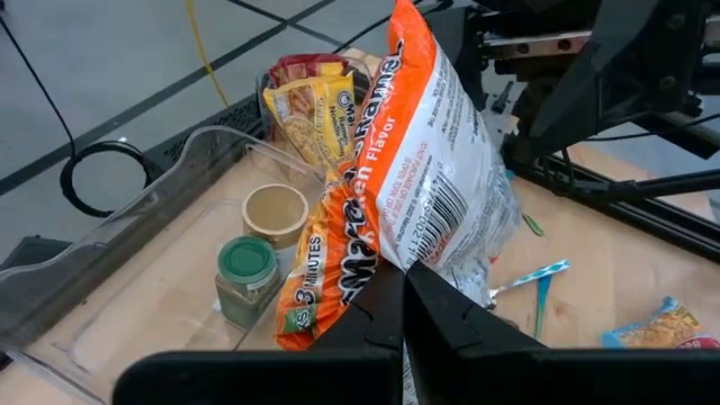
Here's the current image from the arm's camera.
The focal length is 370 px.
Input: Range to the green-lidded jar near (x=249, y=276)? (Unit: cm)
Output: 28.1 cm
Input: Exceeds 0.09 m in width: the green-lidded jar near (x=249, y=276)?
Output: no
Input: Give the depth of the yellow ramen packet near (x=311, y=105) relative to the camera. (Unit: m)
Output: 0.453 m
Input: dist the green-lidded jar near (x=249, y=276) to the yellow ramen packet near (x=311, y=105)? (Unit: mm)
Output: 250 mm
